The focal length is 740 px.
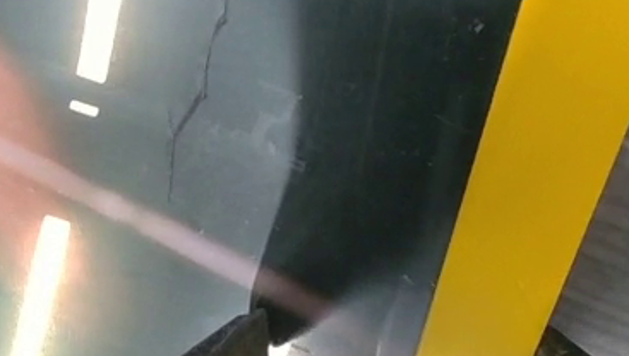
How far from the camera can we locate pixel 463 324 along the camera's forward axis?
12.4 centimetres

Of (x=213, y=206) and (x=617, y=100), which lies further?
(x=213, y=206)

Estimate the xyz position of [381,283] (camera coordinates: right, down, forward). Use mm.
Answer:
(13, 21, 143)

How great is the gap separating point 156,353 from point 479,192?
3.61 inches

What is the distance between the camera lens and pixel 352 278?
0.144 metres

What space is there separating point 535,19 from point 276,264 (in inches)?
2.87

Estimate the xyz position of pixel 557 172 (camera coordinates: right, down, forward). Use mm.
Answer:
(37, -1, 109)

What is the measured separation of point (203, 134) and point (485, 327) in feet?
0.210

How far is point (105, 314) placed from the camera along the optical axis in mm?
170

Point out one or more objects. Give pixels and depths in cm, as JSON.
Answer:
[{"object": "yellow strip", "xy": [583, 62], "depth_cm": 10.2}]

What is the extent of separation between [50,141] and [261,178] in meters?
0.042

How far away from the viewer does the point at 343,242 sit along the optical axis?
141 mm

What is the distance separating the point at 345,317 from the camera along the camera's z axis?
0.487 ft

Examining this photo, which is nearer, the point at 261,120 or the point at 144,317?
the point at 261,120

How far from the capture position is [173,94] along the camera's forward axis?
143 millimetres

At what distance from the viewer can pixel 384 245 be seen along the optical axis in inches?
5.49

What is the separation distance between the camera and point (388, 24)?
122mm

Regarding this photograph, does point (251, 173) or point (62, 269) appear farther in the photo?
point (62, 269)
